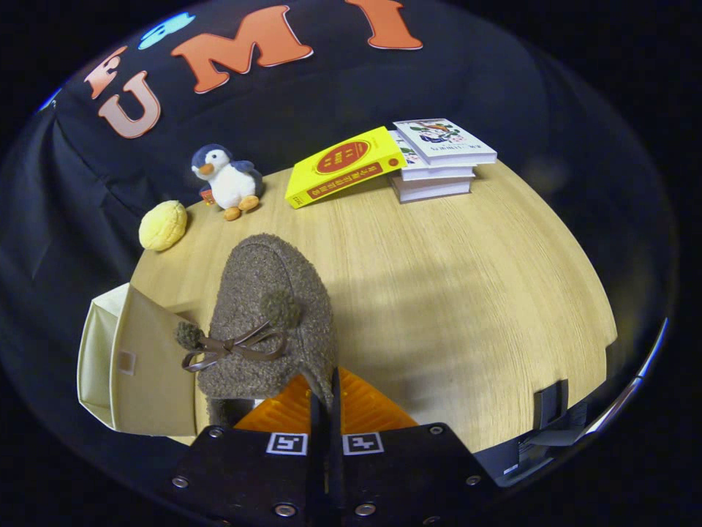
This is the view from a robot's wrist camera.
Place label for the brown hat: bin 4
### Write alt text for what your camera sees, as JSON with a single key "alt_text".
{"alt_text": "A robot gripper holds a fuzzy brown hat over a wooden table with a plush penguin, a yellow ball-like plush, books and an open cream box."}

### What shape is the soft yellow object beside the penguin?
Roughly round, like a ball

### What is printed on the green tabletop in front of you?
The tabletop isn't green; it's light wood, with no visible print.

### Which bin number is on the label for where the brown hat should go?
Bin 4

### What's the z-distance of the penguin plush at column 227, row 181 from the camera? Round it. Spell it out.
nineteen inches

